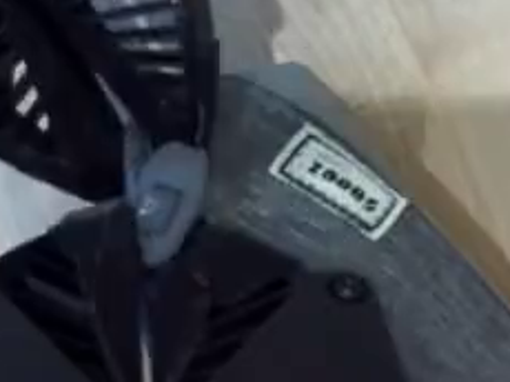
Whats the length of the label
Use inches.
1.5 in.
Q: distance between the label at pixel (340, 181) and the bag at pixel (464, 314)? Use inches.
That's roughly 1.9 in.
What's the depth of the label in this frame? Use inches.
9.0 in, roughly.
